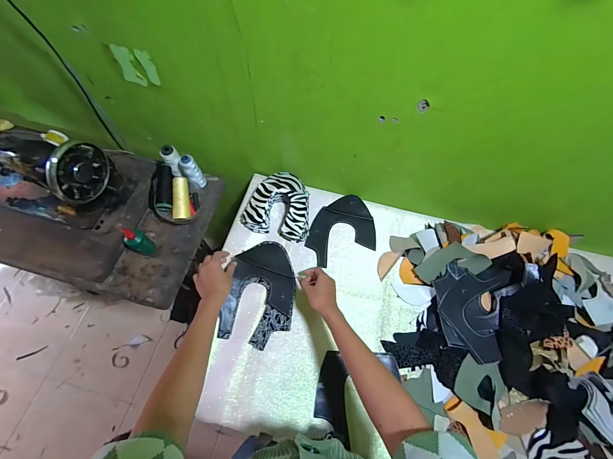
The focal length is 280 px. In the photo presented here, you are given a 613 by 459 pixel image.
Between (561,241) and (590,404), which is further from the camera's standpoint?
(561,241)

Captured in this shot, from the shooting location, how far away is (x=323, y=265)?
0.718 meters

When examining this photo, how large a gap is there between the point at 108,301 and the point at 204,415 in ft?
3.572

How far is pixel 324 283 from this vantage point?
577mm

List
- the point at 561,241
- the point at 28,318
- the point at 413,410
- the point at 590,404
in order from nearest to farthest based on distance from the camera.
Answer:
the point at 413,410
the point at 590,404
the point at 561,241
the point at 28,318

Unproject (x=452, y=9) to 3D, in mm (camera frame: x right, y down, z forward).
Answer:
(186, -281, 355)

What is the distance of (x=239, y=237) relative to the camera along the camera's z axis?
2.426ft

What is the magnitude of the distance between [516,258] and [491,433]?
0.371 meters

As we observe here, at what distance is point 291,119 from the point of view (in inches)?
23.96

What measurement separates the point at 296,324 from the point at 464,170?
54.6 centimetres

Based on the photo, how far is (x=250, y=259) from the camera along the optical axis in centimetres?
66.8

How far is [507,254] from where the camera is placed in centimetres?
64.9

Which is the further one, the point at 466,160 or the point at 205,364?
the point at 466,160

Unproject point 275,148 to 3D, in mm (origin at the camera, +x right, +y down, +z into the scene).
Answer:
(-76, -204, 697)

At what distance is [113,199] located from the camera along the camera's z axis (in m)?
0.751

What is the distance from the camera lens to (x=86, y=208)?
0.735m

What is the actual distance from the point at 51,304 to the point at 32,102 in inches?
38.96

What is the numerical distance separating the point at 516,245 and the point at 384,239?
302mm

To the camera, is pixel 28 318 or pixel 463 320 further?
pixel 28 318

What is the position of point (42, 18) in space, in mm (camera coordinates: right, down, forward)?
(-507, -405, 534)

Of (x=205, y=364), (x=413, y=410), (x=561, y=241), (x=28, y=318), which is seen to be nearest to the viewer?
(x=413, y=410)

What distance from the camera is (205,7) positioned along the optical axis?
447 millimetres

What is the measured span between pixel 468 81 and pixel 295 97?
0.983 ft
